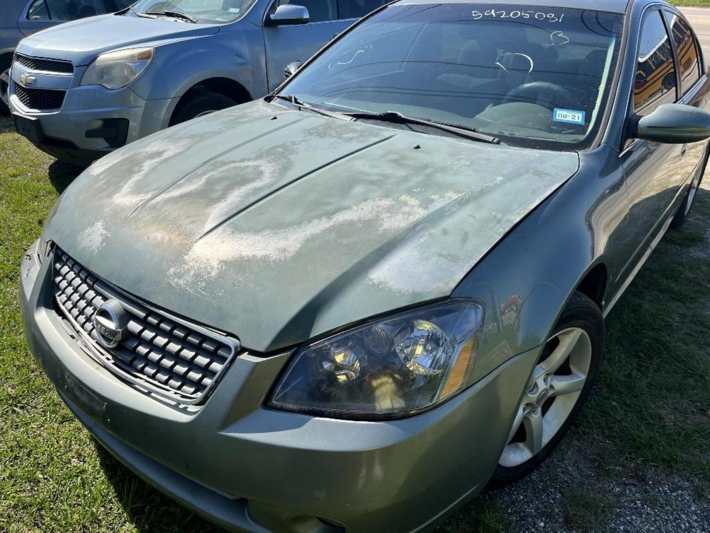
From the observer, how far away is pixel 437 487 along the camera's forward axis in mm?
1482

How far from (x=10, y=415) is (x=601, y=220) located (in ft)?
7.81

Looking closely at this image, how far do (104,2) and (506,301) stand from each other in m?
6.78

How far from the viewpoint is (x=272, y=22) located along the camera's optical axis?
4.61 meters

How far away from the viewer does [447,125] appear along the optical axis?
238 centimetres

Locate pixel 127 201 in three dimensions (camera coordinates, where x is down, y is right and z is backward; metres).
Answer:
(-0.22, -0.76, -1.94)

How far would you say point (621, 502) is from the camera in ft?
6.61

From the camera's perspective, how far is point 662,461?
2.18 metres

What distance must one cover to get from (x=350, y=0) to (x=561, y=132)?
12.0ft

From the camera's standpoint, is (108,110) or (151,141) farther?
(108,110)

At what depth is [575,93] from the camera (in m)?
2.36

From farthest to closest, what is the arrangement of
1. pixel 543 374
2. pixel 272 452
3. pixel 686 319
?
pixel 686 319, pixel 543 374, pixel 272 452

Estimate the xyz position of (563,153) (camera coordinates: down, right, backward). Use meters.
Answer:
(-0.41, 0.76, -2.11)

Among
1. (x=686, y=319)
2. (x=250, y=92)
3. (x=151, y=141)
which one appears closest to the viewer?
(x=151, y=141)

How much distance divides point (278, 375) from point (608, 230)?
132 centimetres

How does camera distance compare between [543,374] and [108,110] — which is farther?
[108,110]

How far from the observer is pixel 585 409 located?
2420 millimetres

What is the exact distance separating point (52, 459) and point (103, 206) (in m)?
0.96

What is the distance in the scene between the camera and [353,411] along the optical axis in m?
1.40

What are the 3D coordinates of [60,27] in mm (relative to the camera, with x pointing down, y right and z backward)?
(-2004, -2467, -4836)

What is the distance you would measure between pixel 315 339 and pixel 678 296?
2.74 meters

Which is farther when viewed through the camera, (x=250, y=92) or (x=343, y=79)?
(x=250, y=92)

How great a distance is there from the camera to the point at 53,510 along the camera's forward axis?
75.8 inches
